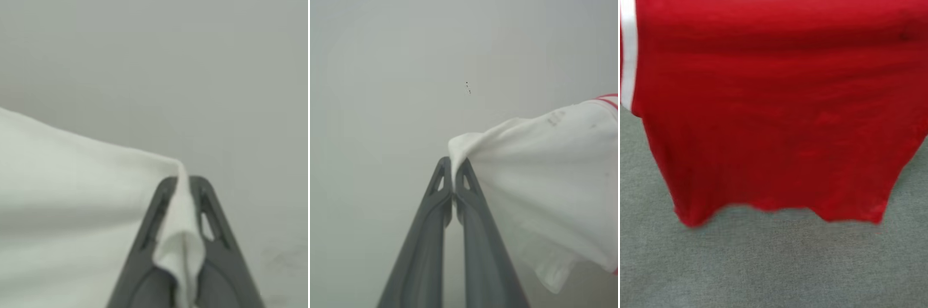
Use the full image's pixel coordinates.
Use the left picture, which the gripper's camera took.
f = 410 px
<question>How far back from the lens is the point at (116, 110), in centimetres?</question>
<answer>58.1 centimetres.</answer>
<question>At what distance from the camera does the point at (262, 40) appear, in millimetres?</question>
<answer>531 millimetres.</answer>
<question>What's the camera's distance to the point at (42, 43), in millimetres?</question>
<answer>554 millimetres.</answer>
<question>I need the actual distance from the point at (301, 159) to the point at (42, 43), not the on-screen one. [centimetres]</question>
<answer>40.7 centimetres.</answer>
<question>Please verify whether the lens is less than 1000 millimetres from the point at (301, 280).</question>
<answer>Yes.</answer>
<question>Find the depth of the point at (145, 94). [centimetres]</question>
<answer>57.0 centimetres.</answer>
